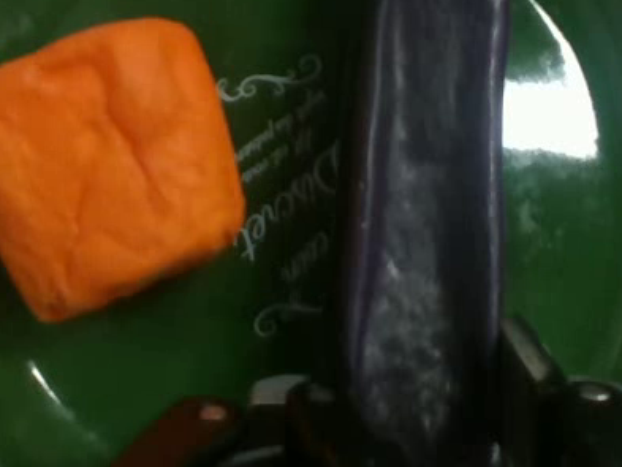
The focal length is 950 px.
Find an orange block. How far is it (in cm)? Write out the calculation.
Position in the image: (92, 152)
Edge pixels: (50, 44), (151, 281)
Span in the image = √((151 − 50)² + (281 − 44)²) = 258 px
True span ≈ 4.8 cm
Distance = focal length × true span / span in the image = 950 × 4.8 / 258 = 17.7 cm
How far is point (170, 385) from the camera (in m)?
0.228
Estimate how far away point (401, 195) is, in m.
0.180
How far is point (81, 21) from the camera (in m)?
0.232
